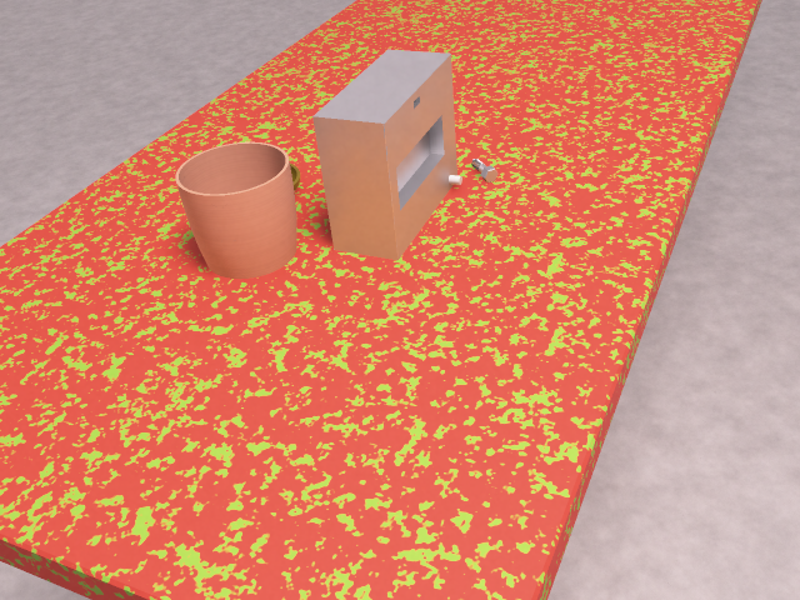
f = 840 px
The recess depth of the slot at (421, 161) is 1.2 centimeters.
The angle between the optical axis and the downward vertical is 54°.
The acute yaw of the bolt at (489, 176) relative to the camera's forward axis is 20°.
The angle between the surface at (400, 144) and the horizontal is 90°.
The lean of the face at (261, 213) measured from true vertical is 2°.
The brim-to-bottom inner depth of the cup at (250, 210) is 6.9 centimeters.
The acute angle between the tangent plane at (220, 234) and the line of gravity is 4°.
